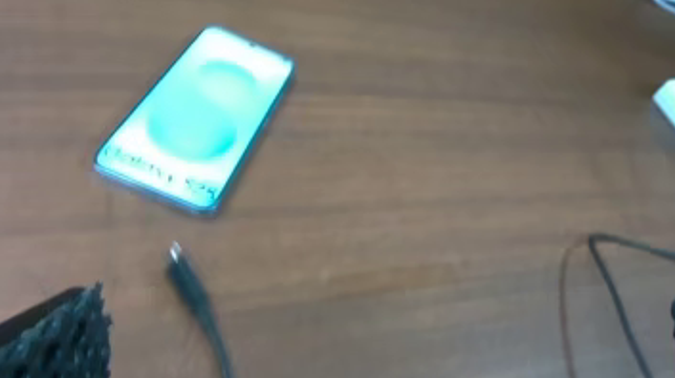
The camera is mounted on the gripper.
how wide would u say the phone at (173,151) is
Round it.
7 centimeters.

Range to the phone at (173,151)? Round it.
34 centimeters.

